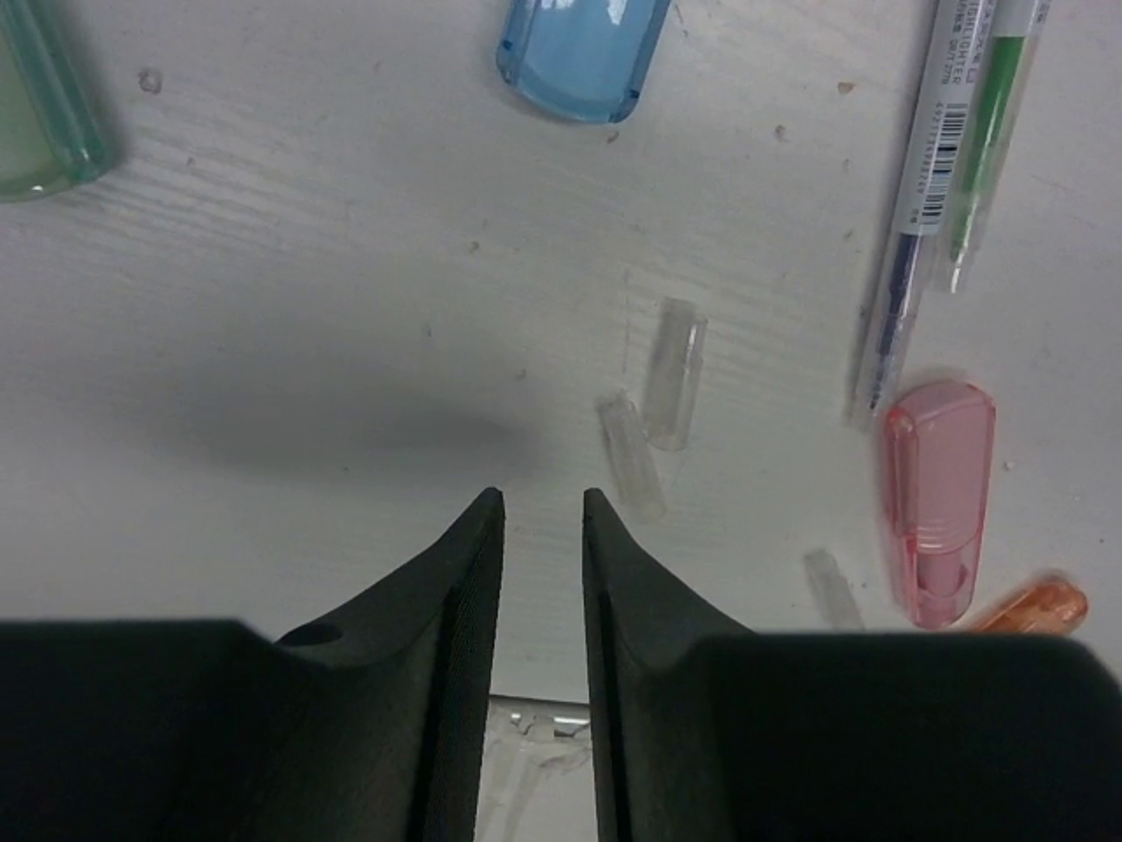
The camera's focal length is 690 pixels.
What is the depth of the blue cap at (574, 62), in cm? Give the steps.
Physical size ~ 2.8 cm
Opposite edges: (497, 62), (649, 62)
Size in the image = 649 - 497 = 152 px
Depth = focal length * physical size / size in the image = 690 * 2.8 / 152 = 12.7 cm
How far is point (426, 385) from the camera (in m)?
0.159
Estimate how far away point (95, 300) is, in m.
0.139
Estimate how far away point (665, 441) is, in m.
0.175
